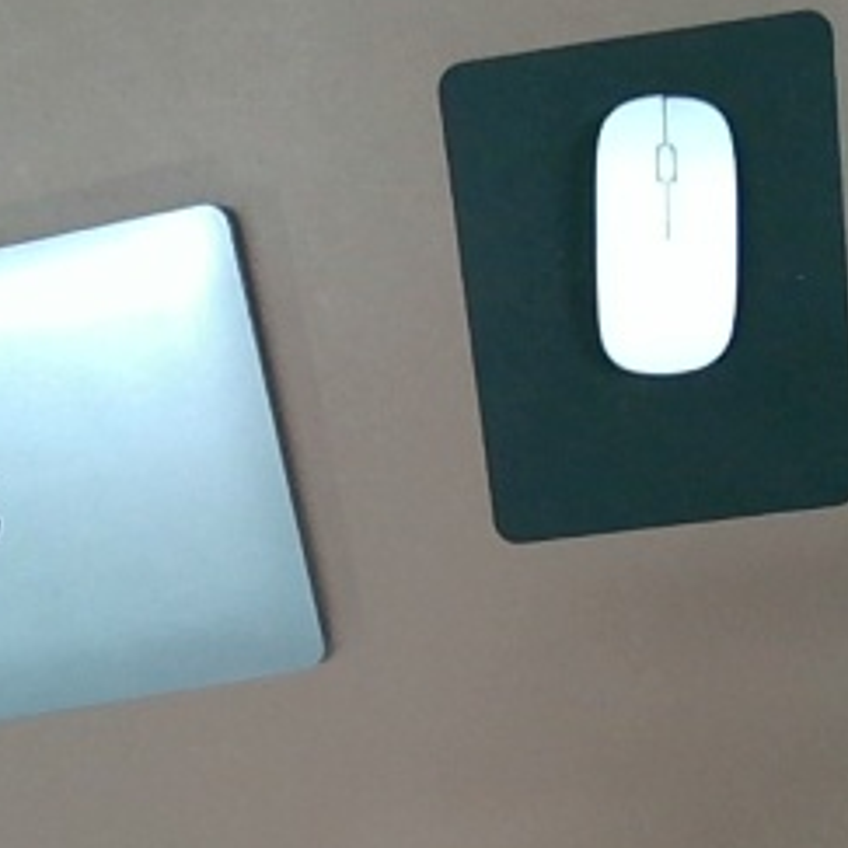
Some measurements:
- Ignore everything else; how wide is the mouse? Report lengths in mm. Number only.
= 59
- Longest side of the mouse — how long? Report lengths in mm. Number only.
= 114
